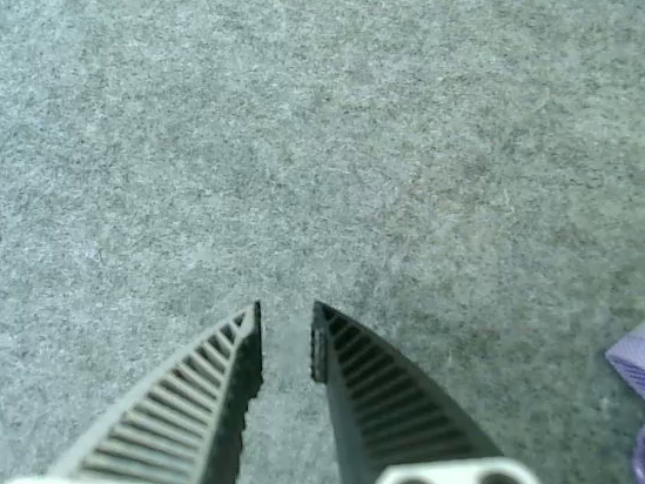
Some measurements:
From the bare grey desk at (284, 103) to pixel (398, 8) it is 0.059 m.
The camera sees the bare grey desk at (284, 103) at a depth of 0.207 m.
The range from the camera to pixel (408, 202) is 0.201 m.
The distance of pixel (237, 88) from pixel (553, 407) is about 0.164 m.
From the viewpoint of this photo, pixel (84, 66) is 0.210 m away.
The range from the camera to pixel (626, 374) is 0.187 m.
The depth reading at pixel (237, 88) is 0.208 m.
